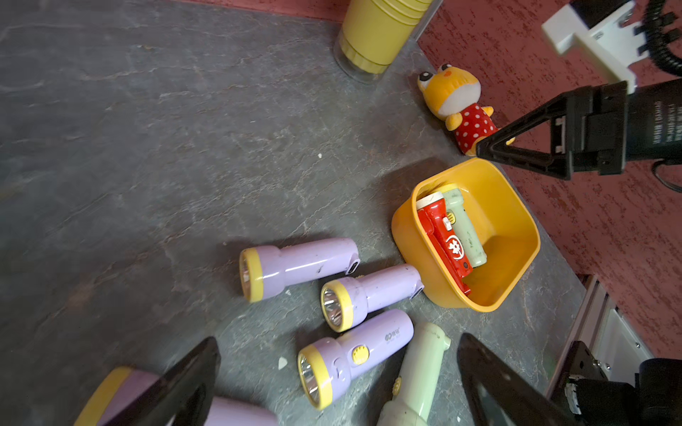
Of the two, pixel x=613, y=217 and pixel x=545, y=118, which one is farther back?
Answer:
pixel x=613, y=217
How far is it from the lilac flashlight at x=354, y=354 over to pixel x=283, y=199?
Answer:
approximately 6.9 in
Could you tell me how far apart pixel x=575, y=158 and pixel x=376, y=202 really are?
Answer:
approximately 8.3 in
Give me the depth of the lilac flashlight at x=354, y=354.
Answer:
approximately 8.4 in
